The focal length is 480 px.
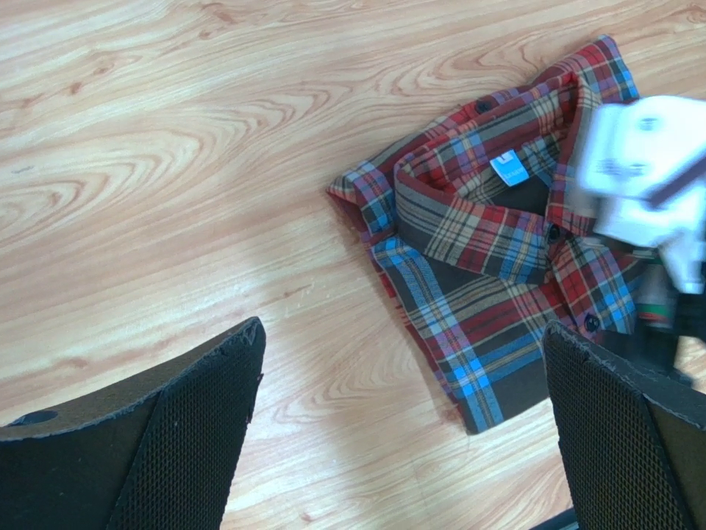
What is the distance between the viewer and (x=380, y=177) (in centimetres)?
33.7

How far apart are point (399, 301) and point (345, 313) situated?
45 millimetres

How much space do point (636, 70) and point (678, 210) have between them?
0.312 metres

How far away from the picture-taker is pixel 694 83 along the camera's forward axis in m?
0.398

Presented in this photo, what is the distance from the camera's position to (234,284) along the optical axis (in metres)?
0.360

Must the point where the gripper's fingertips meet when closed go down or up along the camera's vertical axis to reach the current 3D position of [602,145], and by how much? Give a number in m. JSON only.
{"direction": "up", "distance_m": 0.066}

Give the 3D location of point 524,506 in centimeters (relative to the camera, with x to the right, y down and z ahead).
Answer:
(14.1, 19.8, 37.5)

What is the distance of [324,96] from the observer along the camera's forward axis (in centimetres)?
36.9

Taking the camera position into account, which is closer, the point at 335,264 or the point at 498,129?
the point at 498,129

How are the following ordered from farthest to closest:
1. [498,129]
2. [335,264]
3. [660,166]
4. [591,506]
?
1. [335,264]
2. [498,129]
3. [660,166]
4. [591,506]

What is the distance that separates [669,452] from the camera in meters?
0.071

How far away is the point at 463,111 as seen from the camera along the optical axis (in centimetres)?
34.1

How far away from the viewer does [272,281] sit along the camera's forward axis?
1.190 feet

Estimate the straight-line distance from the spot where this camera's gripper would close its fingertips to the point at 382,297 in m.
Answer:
0.221

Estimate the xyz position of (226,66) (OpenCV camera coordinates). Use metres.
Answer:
(-0.092, -0.146, 0.364)

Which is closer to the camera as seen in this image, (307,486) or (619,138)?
(619,138)

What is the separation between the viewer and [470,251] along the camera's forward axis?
0.323m

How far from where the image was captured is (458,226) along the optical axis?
0.317 metres

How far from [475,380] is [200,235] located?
22.5cm

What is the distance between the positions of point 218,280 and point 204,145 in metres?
0.099

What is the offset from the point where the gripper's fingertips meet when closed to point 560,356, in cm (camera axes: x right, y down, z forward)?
(4.1, 0.5, -2.4)

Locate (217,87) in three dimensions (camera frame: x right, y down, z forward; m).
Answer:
(-0.098, -0.130, 0.363)

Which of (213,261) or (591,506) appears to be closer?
(591,506)

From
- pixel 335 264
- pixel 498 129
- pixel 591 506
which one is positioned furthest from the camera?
pixel 335 264

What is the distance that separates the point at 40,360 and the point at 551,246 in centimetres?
36.3

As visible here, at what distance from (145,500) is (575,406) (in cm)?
9.5

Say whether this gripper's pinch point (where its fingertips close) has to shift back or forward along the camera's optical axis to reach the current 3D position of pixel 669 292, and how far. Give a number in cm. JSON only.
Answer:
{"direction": "forward", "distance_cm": 4.8}
